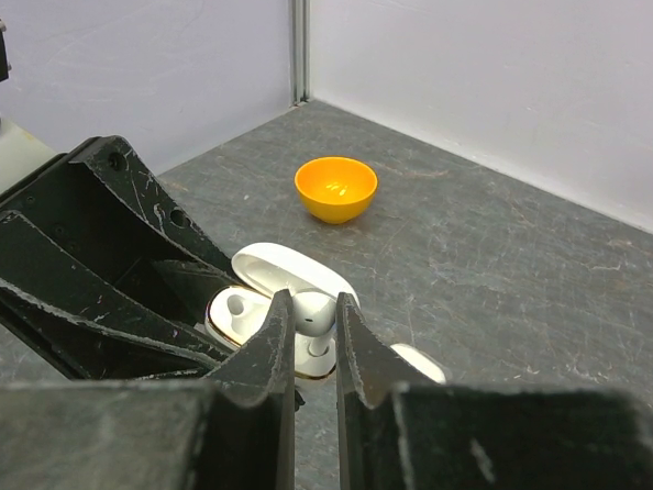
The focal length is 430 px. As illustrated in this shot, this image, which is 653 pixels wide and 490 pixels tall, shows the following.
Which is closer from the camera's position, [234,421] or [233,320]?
[234,421]

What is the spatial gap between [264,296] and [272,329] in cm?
5.9

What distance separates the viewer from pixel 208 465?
0.040 meters

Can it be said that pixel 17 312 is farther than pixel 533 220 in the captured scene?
No

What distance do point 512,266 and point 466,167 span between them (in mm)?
230

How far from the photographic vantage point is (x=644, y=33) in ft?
1.736

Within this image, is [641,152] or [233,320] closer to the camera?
[233,320]

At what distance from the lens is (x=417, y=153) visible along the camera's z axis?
74.9 centimetres

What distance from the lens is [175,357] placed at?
0.160 meters

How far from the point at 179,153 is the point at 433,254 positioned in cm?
50.2

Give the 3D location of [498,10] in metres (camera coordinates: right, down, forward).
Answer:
(0.251, -0.343, 0.621)

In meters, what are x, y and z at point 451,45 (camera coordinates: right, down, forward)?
(0.202, -0.323, 0.691)

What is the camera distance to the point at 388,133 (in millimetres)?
800

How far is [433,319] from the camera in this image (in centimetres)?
48.6

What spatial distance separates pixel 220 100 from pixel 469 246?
20.90 inches

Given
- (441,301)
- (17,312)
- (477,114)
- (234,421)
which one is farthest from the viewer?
(477,114)

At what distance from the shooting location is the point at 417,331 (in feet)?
1.555

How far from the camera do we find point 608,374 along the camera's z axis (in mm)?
440

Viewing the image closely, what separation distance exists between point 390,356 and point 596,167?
0.692 metres

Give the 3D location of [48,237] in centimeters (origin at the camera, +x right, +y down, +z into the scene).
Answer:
(-9.5, -0.2, 14.5)

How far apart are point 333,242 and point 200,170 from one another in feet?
0.884

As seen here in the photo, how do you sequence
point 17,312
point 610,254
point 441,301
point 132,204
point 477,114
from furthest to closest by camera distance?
1. point 477,114
2. point 610,254
3. point 441,301
4. point 132,204
5. point 17,312

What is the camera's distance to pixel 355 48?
2.665ft
